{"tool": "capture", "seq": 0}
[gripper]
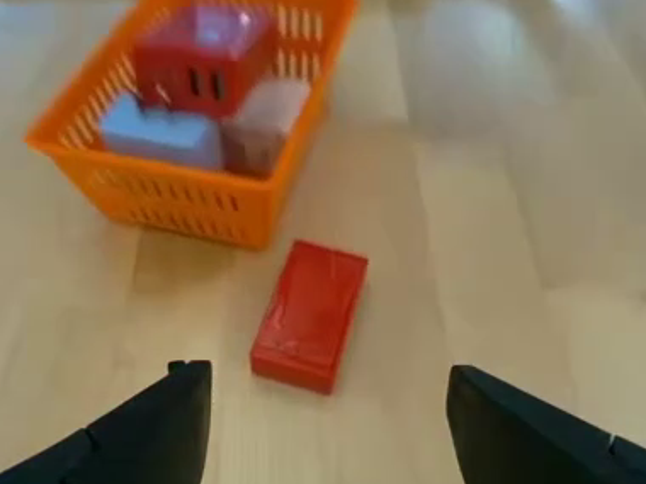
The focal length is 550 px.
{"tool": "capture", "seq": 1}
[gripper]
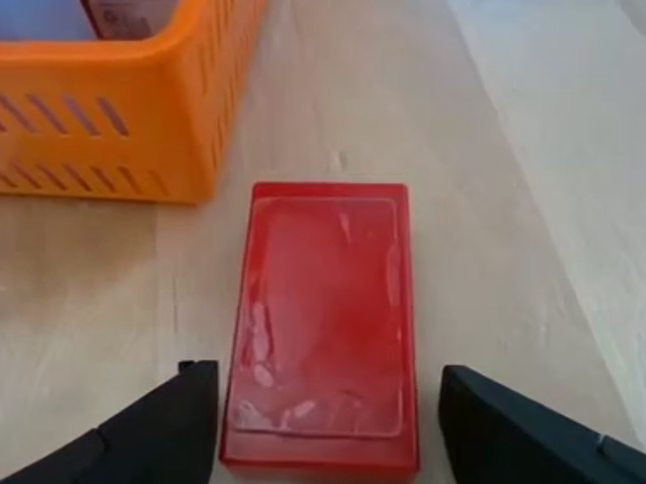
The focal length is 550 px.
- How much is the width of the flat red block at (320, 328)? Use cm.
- Just about 3.4 centimetres.
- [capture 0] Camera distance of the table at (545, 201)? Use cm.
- 27.9 centimetres.
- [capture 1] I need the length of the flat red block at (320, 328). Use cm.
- 6.1 centimetres end to end.
